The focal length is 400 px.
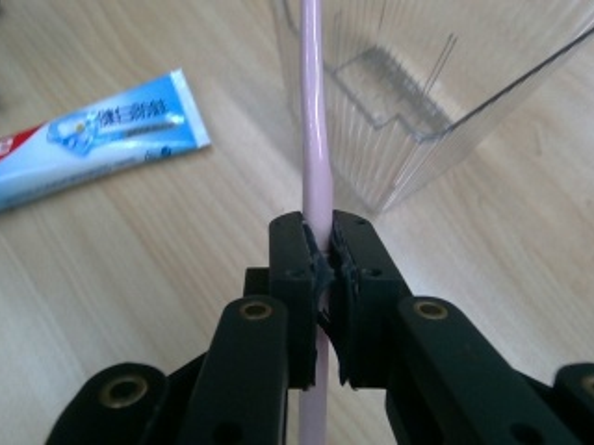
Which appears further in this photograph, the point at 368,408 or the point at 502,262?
the point at 502,262

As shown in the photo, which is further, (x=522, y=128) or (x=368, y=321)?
(x=522, y=128)

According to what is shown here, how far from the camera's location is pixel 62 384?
0.222 metres

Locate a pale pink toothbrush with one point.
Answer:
(314, 139)

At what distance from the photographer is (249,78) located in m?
0.276

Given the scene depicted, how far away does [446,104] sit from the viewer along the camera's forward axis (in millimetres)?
260

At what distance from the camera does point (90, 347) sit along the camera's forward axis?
22.8 centimetres

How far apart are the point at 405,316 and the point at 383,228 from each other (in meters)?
0.177

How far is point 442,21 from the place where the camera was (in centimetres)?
22.3

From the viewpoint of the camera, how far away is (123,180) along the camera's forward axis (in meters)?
0.258

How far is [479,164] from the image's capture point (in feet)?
0.832

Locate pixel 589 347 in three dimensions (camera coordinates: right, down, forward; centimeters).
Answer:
(15.7, 6.7, 22.2)

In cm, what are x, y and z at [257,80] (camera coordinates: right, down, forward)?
(-2.8, -9.8, 27.6)

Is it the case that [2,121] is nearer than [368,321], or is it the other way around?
[368,321]

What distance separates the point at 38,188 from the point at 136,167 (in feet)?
0.193

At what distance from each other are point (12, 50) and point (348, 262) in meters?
0.335

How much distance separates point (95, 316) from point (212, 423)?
217 mm

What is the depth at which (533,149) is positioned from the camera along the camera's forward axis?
0.256 meters
